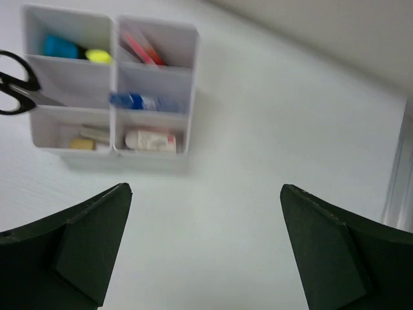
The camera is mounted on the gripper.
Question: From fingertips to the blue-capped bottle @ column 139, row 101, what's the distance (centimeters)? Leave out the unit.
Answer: 21.0

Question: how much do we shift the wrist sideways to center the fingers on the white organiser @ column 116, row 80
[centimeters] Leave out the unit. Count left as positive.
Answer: +10.4

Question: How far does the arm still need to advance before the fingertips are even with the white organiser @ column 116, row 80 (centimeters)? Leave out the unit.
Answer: 17.6

